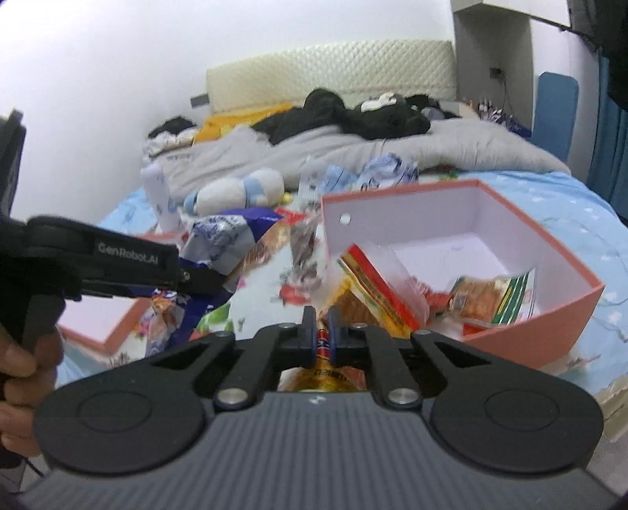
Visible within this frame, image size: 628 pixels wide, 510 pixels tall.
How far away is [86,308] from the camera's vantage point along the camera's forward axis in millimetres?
482

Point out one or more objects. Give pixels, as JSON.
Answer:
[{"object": "yellow-red snack packet", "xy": [373, 290]}]

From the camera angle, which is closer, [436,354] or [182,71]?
[436,354]

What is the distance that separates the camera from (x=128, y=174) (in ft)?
5.447

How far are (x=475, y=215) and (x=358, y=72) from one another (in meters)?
1.701

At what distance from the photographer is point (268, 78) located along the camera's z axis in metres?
1.832

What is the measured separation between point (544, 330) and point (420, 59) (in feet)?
6.793

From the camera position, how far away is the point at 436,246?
526 mm

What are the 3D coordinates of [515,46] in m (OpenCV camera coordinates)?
(1.345, -1.355, 1.302)

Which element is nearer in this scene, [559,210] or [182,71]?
[559,210]

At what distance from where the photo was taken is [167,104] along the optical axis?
202.9 centimetres

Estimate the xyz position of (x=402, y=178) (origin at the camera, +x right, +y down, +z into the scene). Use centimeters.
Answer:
(20.5, -16.2, 68.9)

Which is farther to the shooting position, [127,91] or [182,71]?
[182,71]

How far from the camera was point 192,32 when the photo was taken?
1690mm

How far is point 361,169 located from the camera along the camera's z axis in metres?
0.808

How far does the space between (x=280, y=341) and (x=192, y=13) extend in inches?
102.18

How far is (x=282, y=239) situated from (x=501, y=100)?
2.126 metres

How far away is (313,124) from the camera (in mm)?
1026
